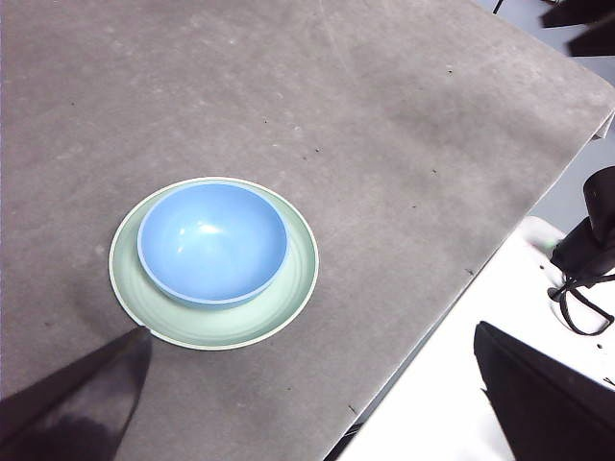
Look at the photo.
Tell me how far it is between point (322, 148) and the bowl @ (212, 242).
207 millimetres
Locate a plate and estimate the distance from the camera (mm).
(298, 279), 448 millimetres
